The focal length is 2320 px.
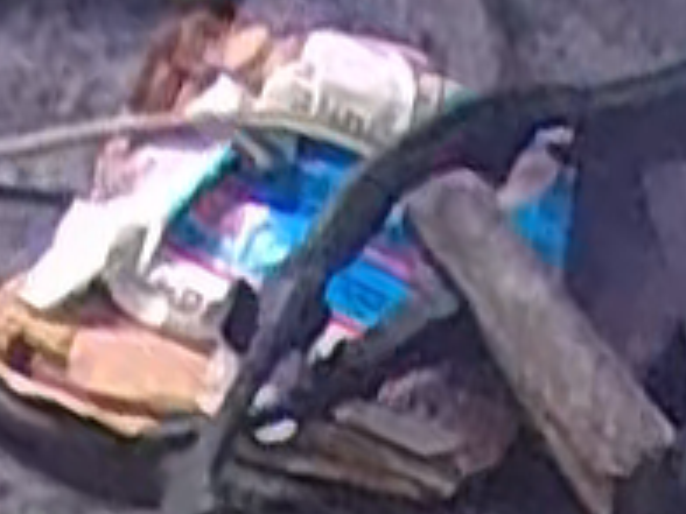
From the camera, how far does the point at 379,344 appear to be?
2.116 feet

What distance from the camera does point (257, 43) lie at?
0.718m

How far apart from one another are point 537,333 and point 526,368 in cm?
1.0

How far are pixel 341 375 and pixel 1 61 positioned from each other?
0.169m

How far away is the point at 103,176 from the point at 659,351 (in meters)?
0.182

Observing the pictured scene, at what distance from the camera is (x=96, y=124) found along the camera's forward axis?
2.350 feet

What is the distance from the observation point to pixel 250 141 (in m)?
0.688

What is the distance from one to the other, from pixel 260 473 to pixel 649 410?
0.112 meters

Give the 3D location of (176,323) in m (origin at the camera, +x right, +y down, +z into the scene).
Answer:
(-0.047, 0.019, 0.667)

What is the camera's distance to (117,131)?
2.329 feet

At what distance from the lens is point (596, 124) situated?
694 mm

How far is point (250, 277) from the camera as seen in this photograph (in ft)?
2.178

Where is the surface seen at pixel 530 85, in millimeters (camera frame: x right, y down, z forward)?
(58, -53, 718)

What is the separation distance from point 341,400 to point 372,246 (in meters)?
0.045

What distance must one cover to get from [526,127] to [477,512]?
0.130 meters

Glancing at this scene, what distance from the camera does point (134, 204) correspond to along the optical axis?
2.232ft

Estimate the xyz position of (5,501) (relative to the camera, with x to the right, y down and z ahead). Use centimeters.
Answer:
(-9.2, 6.7, 64.1)

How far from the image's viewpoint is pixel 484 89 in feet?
2.393
